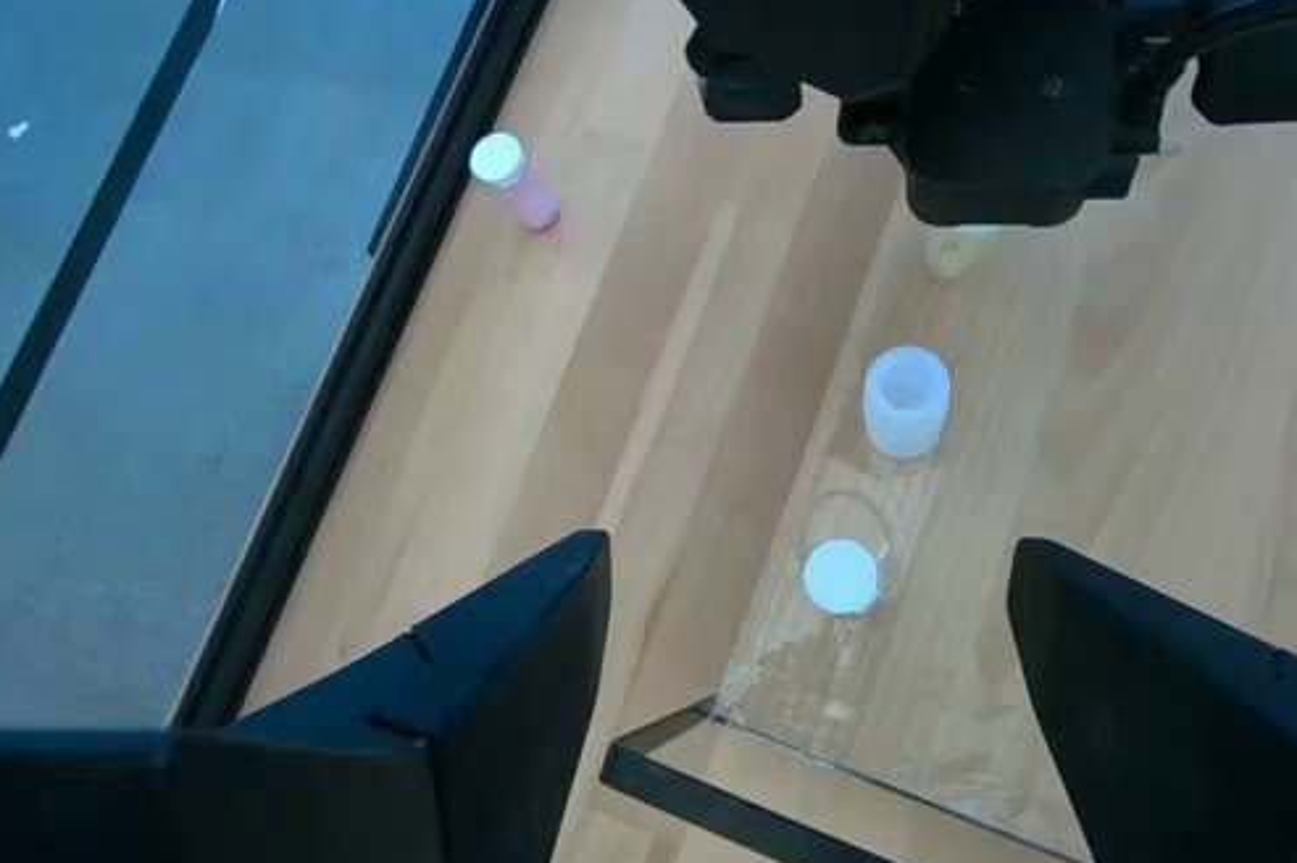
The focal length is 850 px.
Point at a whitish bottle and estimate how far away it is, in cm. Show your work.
Location: (903, 401)
Opposite edges: (864, 402), (948, 402)
Size in the image = 948 - 864 = 84 px
Actual size ≈ 3.1 cm
Distance = focal length × actual size / size in the image = 850 × 3.1 / 84 = 31.4 cm
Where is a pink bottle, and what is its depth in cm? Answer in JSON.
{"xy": [514, 182], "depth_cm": 43.0}
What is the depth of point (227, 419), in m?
1.43
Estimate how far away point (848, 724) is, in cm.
35.2
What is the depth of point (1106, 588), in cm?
8.5
